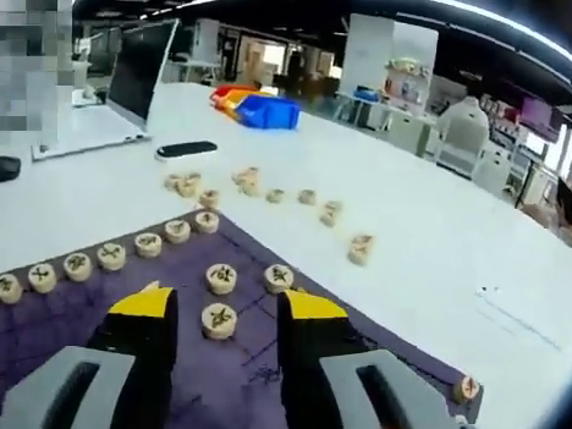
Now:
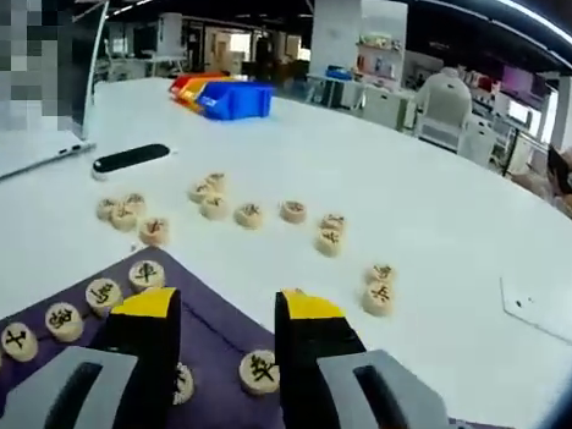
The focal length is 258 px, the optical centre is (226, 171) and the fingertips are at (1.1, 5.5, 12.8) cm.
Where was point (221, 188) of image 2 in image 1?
[255, 177]
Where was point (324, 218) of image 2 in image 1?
[328, 202]
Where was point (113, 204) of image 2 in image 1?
[177, 178]
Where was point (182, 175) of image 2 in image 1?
[227, 165]
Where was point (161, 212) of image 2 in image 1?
[213, 186]
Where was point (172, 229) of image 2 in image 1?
[221, 198]
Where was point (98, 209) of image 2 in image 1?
[165, 180]
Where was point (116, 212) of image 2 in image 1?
[181, 183]
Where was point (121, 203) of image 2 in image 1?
[184, 178]
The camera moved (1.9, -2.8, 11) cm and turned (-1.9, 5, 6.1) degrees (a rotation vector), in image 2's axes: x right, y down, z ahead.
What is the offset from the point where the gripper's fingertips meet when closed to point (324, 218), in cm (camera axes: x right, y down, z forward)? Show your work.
In image 1: (328, 202)
Lens distortion: small
Corrected for the turn = (328, 202) rotated by (1.9, -5, -6.1) degrees = (305, 183)
Parallax in y = 183 - 218 = -35 px
Pixels from centre = 183 - 171 = 12 px
Depth = (focal length * move down - pixels from centre * move ahead) / parallax = (258 * (-2.8) - 12 * 11) / (-35) = (-722.4 - 132) / (-35) = -854.4 / (-35) = 24.4 cm
Right of the camera ≈ 9.8 cm
Down from the camera ≈ 4.7 cm
Offset = (right, down, depth) - fingertips = (9.8, 4.7, 24.4) - (1.1, 5.5, 12.8) = (8.7, -0.8, 11.6) cm
Is that point where the fingertips would close? no
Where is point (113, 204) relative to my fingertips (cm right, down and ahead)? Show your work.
In image 1: (177, 178)
Lens distortion: too large to triangulate
Depth ≈ 25.4 cm
Right of the camera ≈ -12.1 cm
Down from the camera ≈ 3.5 cm
Offset = (right, down, depth) - fingertips = (-12.1, 3.5, 25.4) - (1.1, 5.5, 12.8) = (-13.2, -2.0, 12.6) cm
Is that point where the fingertips would close? no
